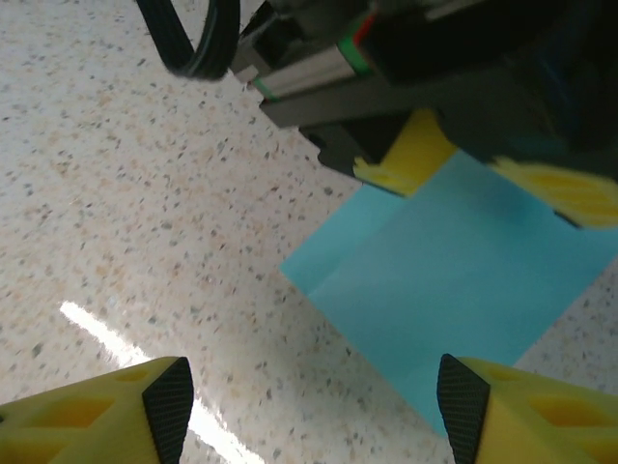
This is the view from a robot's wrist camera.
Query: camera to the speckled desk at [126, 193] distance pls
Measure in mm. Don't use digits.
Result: One hundred sixty-four millimetres
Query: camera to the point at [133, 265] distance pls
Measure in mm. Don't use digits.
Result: One hundred fifty-nine millimetres
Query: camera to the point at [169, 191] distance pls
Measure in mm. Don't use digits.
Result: One hundred sixty-four millimetres
